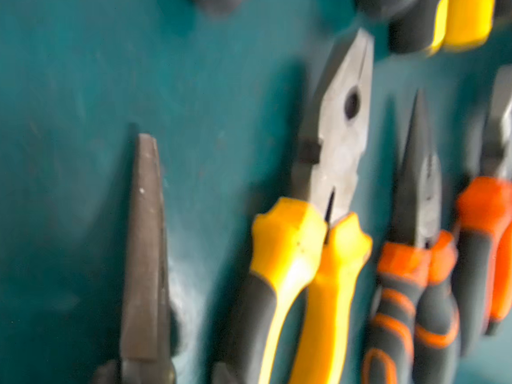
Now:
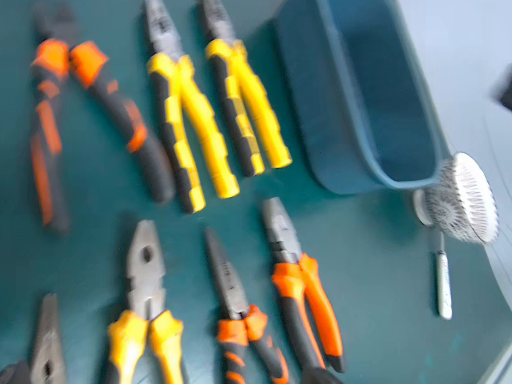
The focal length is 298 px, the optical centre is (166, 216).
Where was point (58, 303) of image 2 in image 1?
[184, 157]
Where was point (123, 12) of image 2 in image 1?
out of view
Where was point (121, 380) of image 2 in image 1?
[276, 308]
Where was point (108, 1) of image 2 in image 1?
out of view
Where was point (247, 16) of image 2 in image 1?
out of view
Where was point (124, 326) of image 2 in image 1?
[297, 224]
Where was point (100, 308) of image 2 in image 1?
[243, 182]
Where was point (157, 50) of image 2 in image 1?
out of view
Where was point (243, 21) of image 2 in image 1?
out of view
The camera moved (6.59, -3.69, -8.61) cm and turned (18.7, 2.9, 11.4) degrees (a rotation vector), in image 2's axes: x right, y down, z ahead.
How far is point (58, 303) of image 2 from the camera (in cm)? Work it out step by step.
In image 1: (184, 157)
Lens distortion: small
Without the rotation = (184, 157) rotated by (-18.7, -2.9, -11.4) degrees = (167, 254)
Parallax in x = 167 - 58 = 109 px
Pixels from centre = 167 - 166 = 1 px
Depth = (focal length × move right - pixels from centre × move ahead) / parallax = (298 × 6.59 - 1 × (-8.61)) / 109 = (1963.82 - (-8.61)) / 109 = 1972.43 / 109 = 18.1 cm
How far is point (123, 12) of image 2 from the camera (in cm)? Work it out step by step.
In image 1: out of view, so can't triangulate
Depth ≈ 25.1 cm
